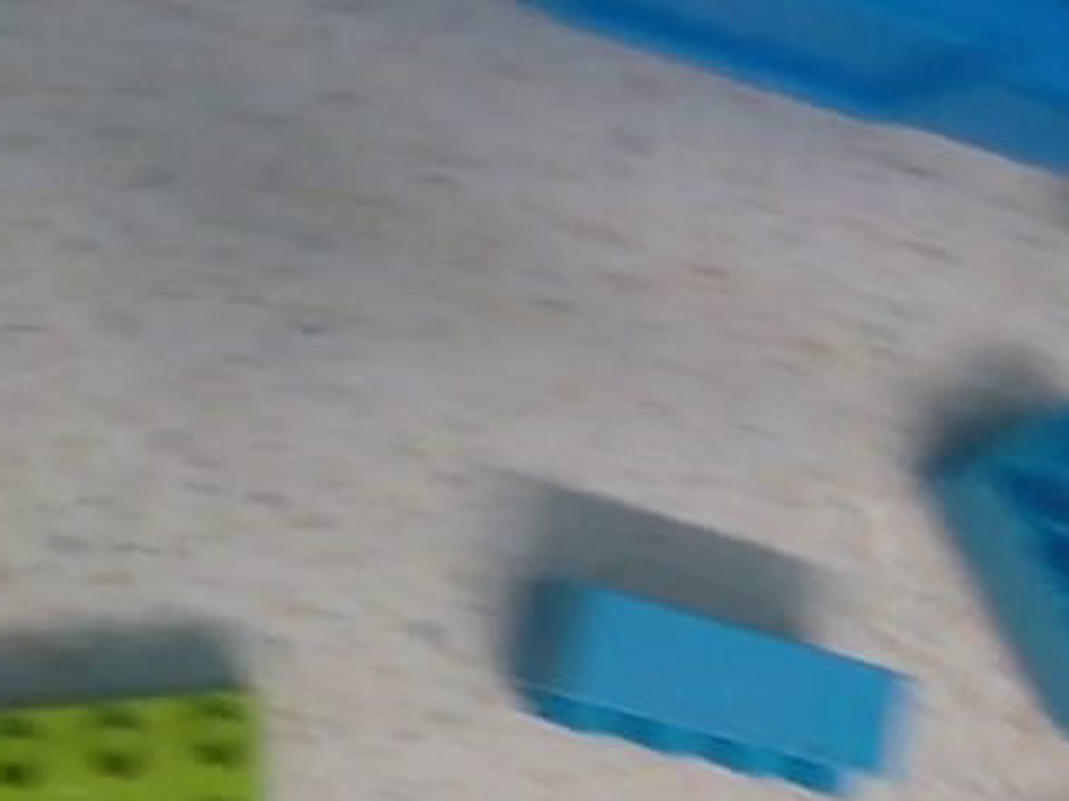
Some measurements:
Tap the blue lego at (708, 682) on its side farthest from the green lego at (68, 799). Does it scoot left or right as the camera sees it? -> Left
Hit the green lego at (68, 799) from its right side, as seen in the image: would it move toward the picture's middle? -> No
